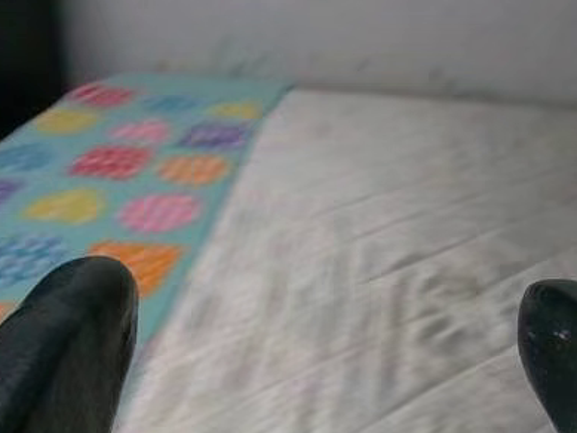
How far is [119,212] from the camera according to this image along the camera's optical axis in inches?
36.72

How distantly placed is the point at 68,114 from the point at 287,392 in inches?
36.16

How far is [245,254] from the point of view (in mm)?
830

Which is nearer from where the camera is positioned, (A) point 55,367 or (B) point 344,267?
(A) point 55,367

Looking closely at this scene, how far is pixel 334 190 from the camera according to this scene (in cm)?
101.7

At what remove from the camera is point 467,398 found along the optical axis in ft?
1.944

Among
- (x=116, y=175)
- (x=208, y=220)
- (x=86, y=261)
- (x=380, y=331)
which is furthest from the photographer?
(x=116, y=175)

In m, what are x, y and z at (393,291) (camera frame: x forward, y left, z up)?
(0.756, -0.133, -0.096)

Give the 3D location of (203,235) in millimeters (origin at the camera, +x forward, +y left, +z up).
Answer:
(877, 123, -28)

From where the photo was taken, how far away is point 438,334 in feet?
2.237

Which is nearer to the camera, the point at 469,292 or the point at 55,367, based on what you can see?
the point at 55,367

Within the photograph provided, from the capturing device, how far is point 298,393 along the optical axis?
59.3 centimetres

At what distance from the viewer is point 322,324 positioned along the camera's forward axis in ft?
2.275

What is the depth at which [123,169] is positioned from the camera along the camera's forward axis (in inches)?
42.21

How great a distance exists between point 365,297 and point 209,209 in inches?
12.56

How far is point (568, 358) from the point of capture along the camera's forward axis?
3.41 inches

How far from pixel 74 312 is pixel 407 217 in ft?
2.913

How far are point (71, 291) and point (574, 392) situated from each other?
7.3 centimetres

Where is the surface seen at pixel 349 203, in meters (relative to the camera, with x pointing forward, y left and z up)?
(0.972, -0.097, 0.019)

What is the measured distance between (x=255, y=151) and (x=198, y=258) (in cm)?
39.5

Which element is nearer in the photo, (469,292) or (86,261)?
(86,261)

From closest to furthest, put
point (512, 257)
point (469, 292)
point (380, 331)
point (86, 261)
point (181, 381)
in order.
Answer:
point (86, 261) → point (181, 381) → point (380, 331) → point (469, 292) → point (512, 257)

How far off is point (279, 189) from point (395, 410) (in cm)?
51.5
